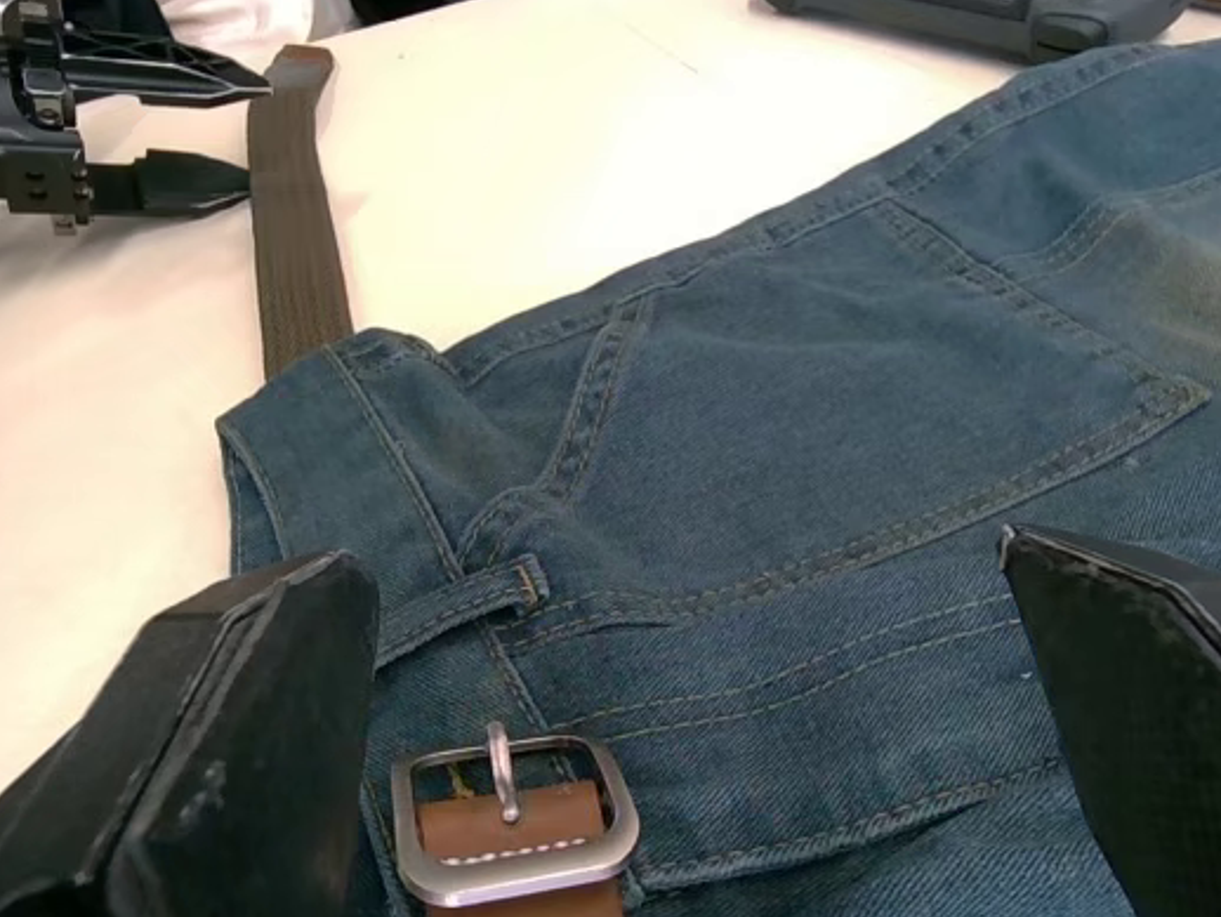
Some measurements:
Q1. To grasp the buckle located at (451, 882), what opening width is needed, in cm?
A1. 3.7 cm

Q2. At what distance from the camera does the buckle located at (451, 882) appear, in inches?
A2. 5.3 in

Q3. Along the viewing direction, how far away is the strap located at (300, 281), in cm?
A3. 33.8 cm

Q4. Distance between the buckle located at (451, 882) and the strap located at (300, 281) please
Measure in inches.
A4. 10.3 in

